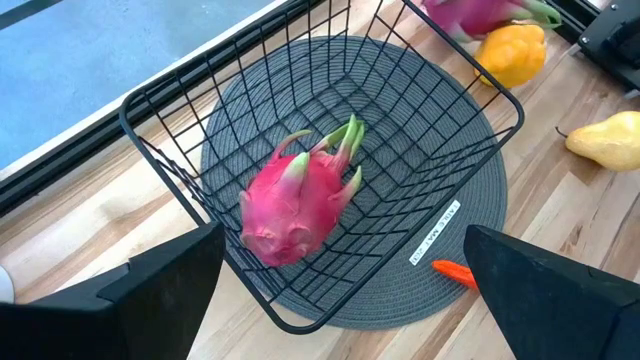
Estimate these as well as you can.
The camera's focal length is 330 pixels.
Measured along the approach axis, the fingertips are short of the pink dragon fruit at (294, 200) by 15.5 cm.
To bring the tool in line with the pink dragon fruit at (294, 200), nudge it left.
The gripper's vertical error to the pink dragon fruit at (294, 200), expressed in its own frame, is 5.2 cm down.
